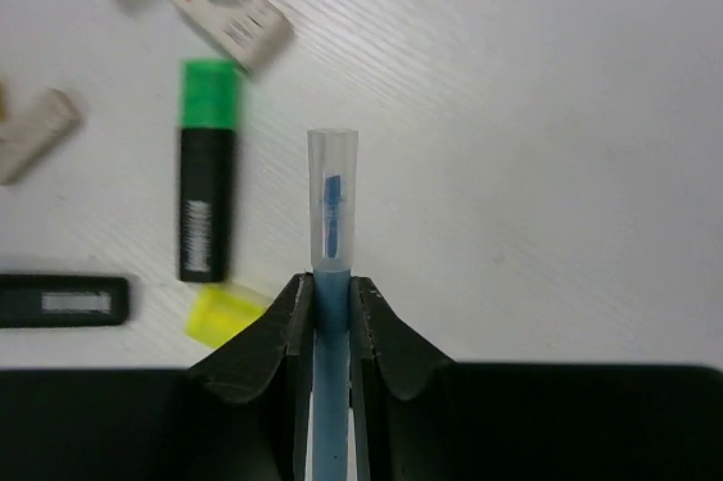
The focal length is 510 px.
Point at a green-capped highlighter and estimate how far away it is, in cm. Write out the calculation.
Location: (208, 80)
Opposite edges: (204, 282), (211, 60)
Size in pixels = sqrt((211 - 204)**2 + (282 - 60)**2) = 222 px
True size ~ 10.3 cm
Depth = focal length * true size / size in pixels = 510 * 10.3 / 222 = 23.7 cm
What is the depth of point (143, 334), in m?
0.249
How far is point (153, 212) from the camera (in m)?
0.250
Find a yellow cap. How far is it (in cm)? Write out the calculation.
Location: (225, 311)
Opposite edges: (210, 345), (239, 287)
Size in pixels = sqrt((239 - 210)**2 + (345 - 287)**2) = 65 px
True size ~ 3.0 cm
Depth = focal length * true size / size in pixels = 510 * 3.0 / 65 = 23.5 cm
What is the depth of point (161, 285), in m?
0.249
